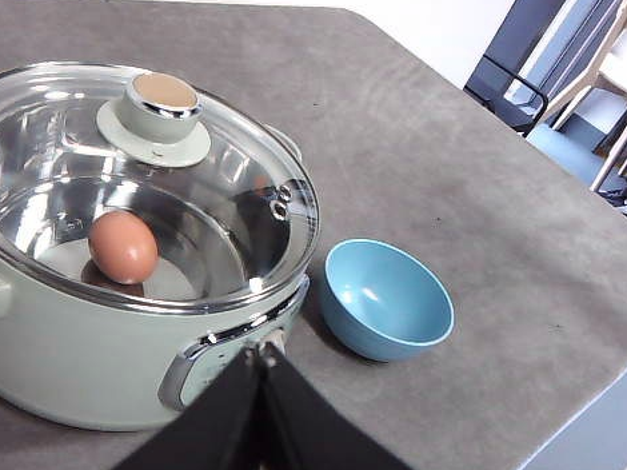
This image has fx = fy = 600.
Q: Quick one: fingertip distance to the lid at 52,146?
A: Approx. 34.9cm.
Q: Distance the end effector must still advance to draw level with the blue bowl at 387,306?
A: Approx. 37.7cm.
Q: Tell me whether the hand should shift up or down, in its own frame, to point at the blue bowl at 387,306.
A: Down.
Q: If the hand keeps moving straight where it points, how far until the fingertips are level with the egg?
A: Approx. 27.0cm.
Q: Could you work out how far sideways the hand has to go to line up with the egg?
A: 9.3cm left.
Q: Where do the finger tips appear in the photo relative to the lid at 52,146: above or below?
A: Below.
